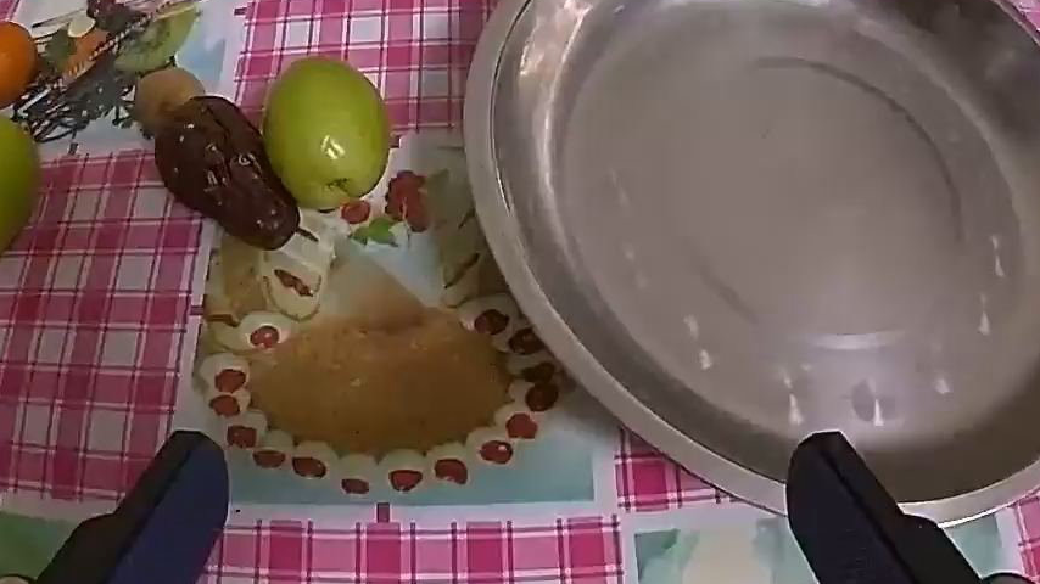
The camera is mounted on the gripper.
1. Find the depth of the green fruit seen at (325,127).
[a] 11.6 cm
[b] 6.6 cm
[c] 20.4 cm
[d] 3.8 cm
[c] 20.4 cm
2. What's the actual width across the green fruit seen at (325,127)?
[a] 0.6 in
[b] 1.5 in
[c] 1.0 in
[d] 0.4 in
[b] 1.5 in
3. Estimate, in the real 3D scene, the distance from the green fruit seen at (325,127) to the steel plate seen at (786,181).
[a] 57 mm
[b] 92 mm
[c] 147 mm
[c] 147 mm
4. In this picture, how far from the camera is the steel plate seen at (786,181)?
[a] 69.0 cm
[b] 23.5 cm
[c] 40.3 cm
[b] 23.5 cm
